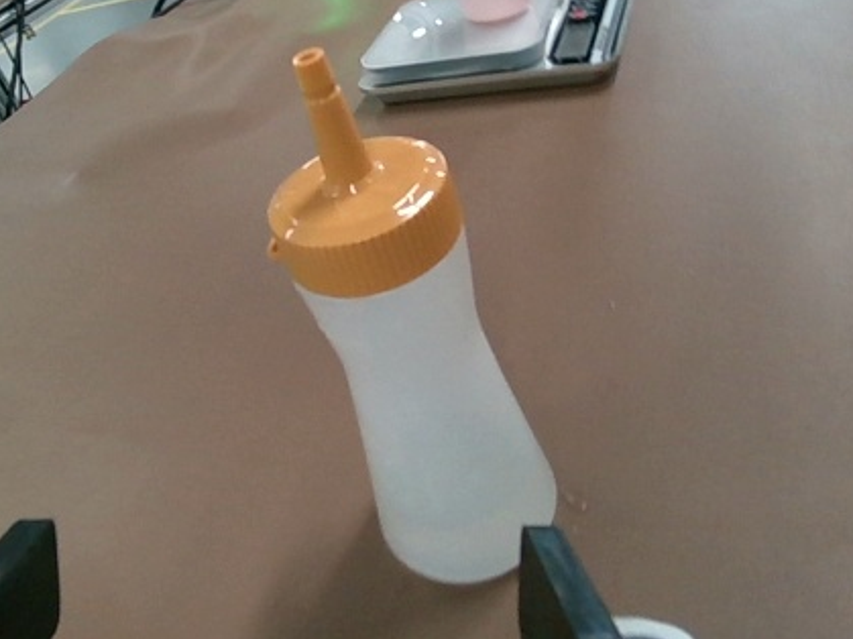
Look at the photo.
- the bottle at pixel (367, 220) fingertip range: 8.0 centimetres
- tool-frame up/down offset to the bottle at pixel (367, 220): 6.3 centimetres up
